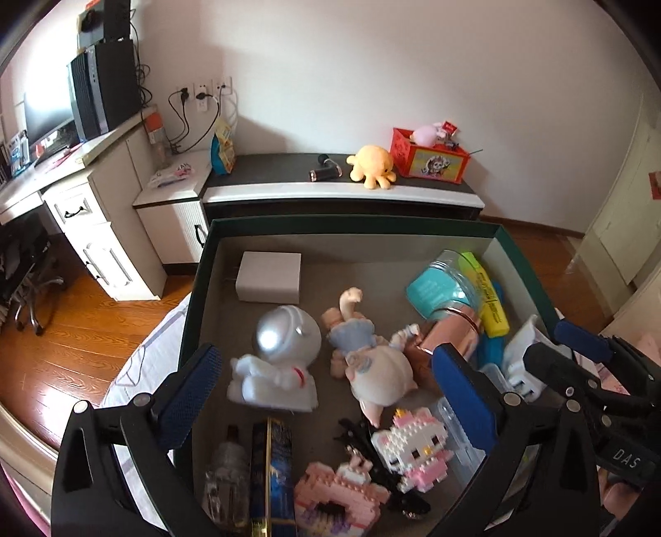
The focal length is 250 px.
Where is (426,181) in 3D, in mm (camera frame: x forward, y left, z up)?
(1015, -452, 398)

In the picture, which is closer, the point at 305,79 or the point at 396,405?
the point at 396,405

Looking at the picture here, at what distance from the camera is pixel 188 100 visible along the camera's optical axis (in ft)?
2.614

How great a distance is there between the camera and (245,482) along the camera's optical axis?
0.094 meters

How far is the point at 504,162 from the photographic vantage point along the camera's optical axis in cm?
118.4

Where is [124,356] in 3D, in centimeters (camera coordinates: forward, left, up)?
(78.9, 84.8, -36.0)

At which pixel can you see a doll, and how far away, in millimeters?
[368,351], 145 millimeters

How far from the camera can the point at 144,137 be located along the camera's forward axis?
0.746m

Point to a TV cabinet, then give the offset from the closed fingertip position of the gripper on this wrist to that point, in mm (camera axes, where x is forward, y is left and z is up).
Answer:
[343, 194], offset (753, -68, 311)

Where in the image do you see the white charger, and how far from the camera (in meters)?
(269, 277), 0.192 meters

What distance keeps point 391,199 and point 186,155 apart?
2.984 ft

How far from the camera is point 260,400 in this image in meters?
0.116

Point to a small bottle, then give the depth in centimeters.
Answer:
(227, 479), 9.0 centimeters

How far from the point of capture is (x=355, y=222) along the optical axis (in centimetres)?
20.4

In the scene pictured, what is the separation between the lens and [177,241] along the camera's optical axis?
93.0cm

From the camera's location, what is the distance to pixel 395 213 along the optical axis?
98.6 centimetres

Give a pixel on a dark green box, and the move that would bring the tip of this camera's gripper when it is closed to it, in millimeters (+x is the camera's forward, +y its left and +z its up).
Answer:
(351, 223), offset (73, -22, 74)

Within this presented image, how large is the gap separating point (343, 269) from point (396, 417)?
0.134m

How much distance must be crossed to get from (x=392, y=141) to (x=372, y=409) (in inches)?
48.20

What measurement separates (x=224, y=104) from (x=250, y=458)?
1.179 m

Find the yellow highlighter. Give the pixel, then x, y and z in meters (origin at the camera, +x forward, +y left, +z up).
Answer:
[490, 295], at (0.192, -0.148, -0.022)

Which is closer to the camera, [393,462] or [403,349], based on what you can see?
[393,462]

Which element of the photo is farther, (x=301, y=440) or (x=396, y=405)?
(x=396, y=405)
